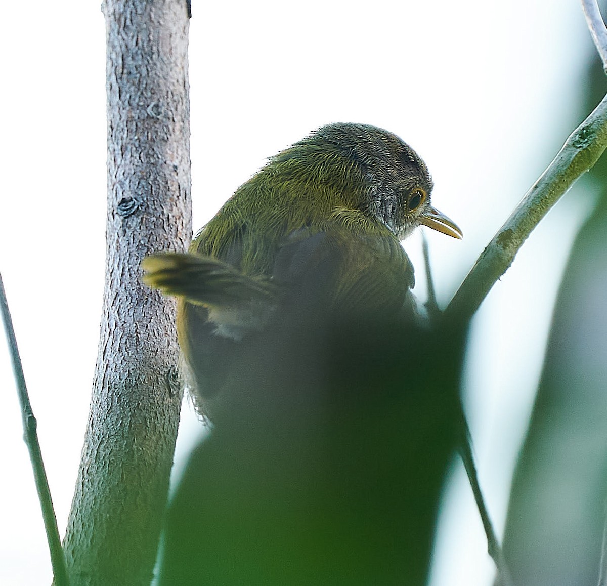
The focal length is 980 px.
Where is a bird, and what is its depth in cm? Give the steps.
Pixel: (302, 246)
Opposite edges: (178, 331), (424, 164)
Apparent span = √((424 - 178)² + (331 - 164)²) = 297 px
Real span ≈ 8.5 cm
Distance = focal length · real span / apparent span = 980 · 8.5 / 297 = 28.0 cm
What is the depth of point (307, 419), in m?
0.171
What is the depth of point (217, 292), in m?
0.222
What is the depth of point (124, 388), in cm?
27.8
